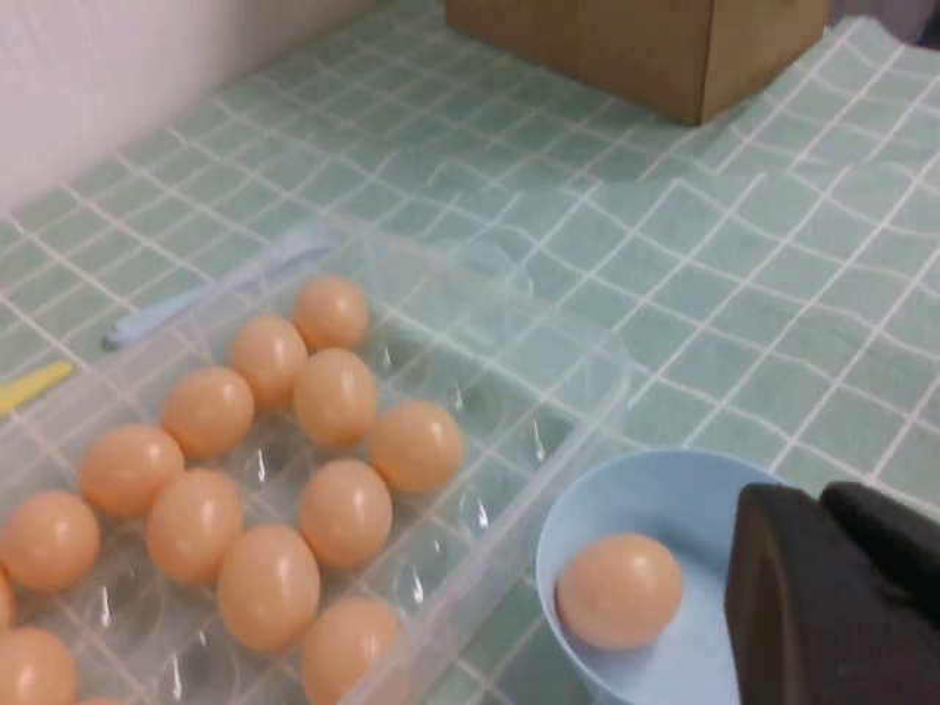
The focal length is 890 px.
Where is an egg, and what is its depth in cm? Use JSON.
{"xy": [617, 592], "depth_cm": 35.4}
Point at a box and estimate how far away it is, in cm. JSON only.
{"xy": [576, 369], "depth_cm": 48.1}
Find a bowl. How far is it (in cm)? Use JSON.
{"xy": [661, 482], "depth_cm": 40.1}
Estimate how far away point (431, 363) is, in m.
0.53
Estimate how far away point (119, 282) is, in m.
0.64
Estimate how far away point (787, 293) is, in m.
0.54
